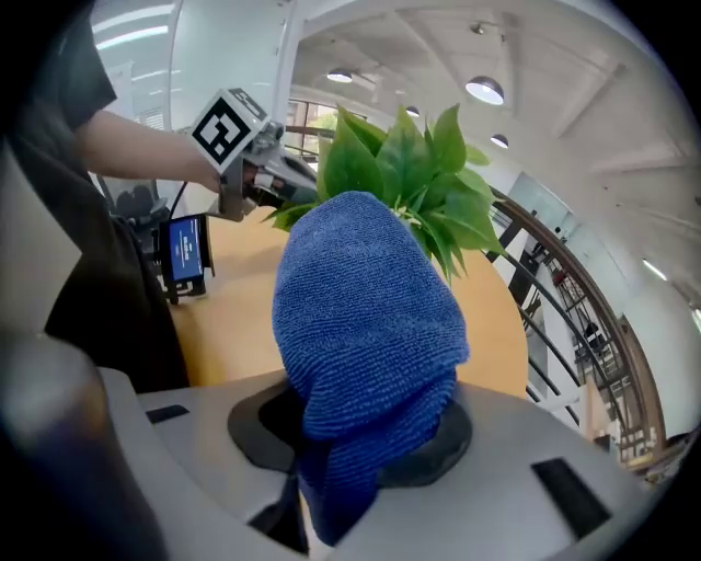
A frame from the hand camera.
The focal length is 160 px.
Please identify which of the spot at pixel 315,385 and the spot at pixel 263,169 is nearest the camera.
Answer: The spot at pixel 315,385.
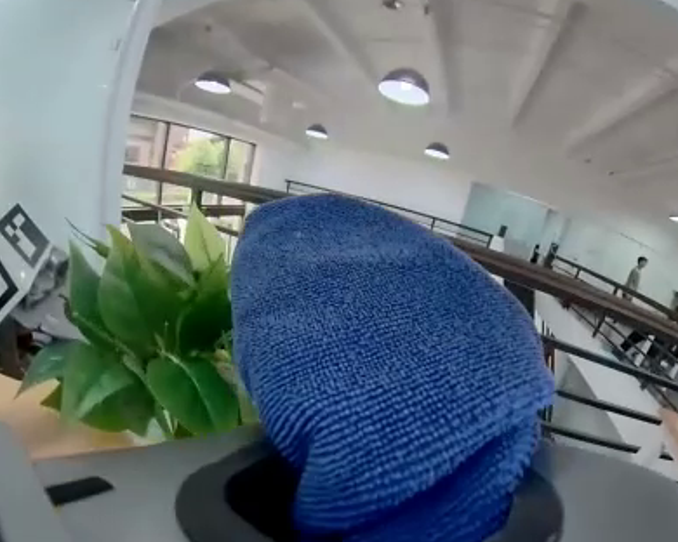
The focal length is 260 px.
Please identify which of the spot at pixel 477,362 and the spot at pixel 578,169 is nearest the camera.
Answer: The spot at pixel 477,362.
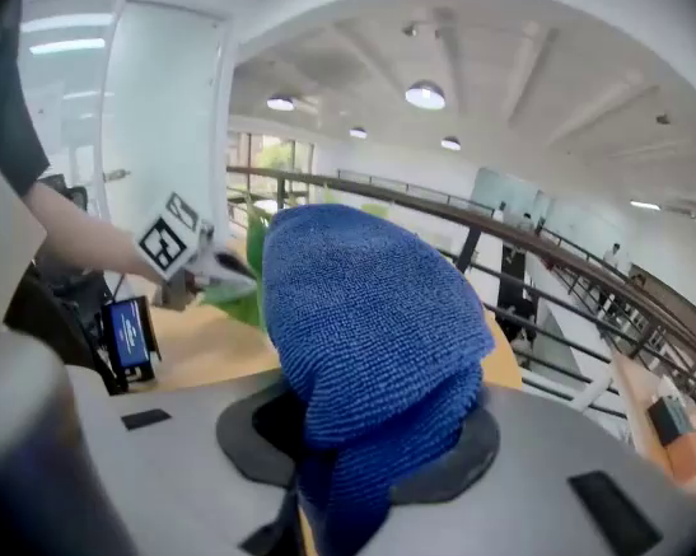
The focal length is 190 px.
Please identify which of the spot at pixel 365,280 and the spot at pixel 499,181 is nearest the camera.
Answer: The spot at pixel 365,280.
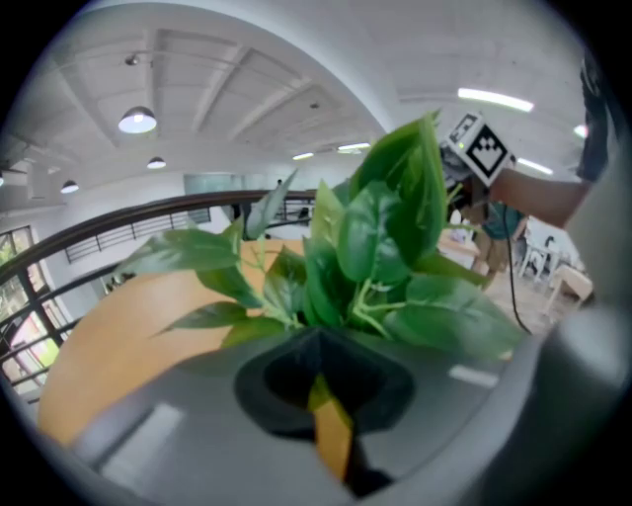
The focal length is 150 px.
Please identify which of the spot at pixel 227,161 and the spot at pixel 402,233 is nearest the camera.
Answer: The spot at pixel 402,233.
